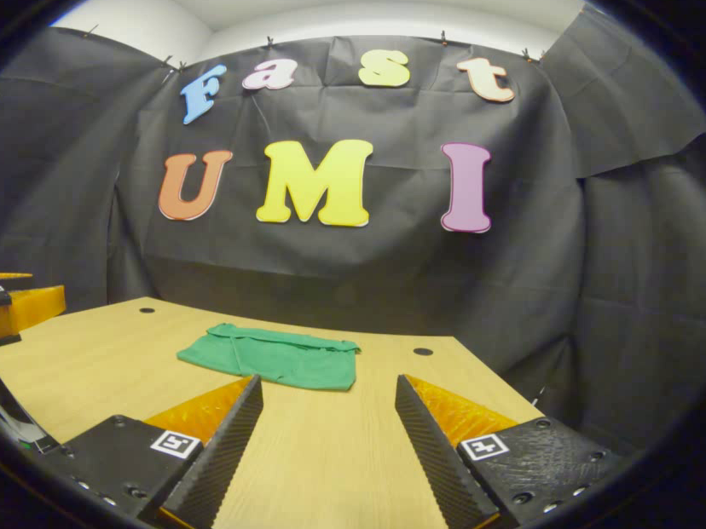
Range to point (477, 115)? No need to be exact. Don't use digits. seventy-three centimetres
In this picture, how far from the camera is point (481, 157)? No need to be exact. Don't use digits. sixty-nine centimetres
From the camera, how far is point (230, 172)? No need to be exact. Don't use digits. eighty-two centimetres
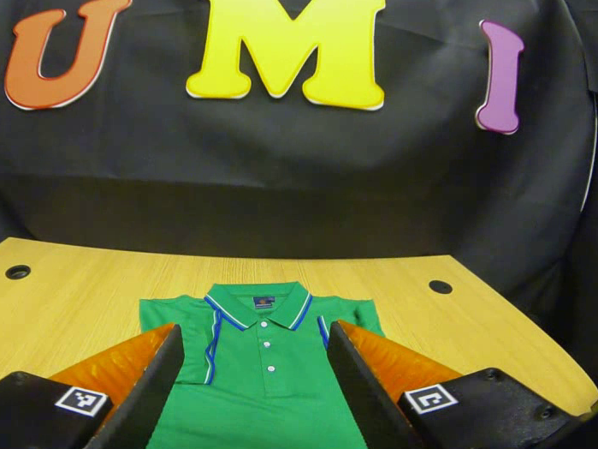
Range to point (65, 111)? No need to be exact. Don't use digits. thirty-three centimetres
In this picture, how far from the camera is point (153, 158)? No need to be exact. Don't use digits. forty centimetres
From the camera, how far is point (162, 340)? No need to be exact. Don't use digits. ten centimetres
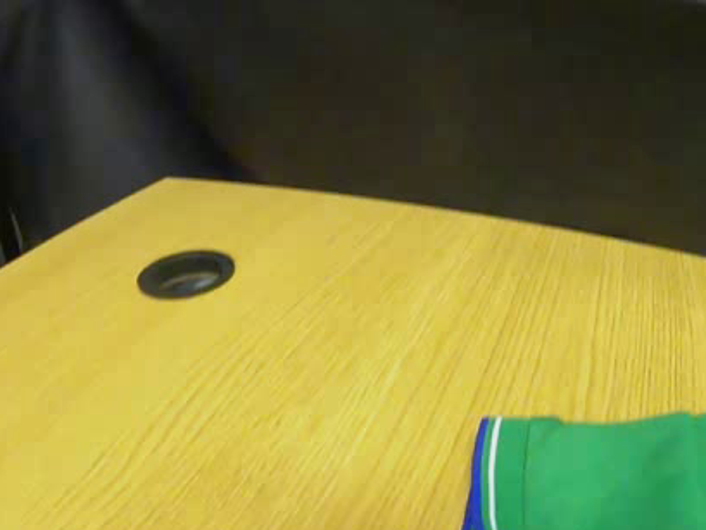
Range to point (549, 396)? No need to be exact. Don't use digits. twenty-one centimetres
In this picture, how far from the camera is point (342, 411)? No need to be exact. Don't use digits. twenty centimetres
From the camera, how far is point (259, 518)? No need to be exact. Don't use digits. sixteen centimetres
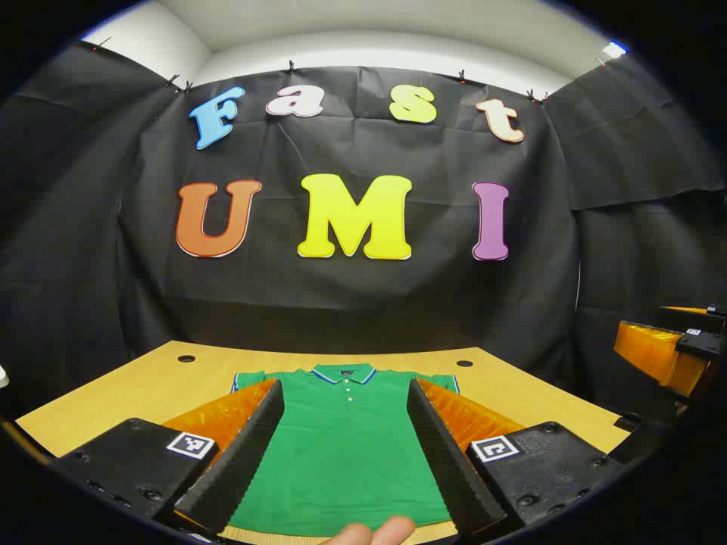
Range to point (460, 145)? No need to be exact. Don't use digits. sixty-eight centimetres
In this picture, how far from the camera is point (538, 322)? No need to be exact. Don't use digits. seventy centimetres
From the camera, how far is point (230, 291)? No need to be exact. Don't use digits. sixty-four centimetres
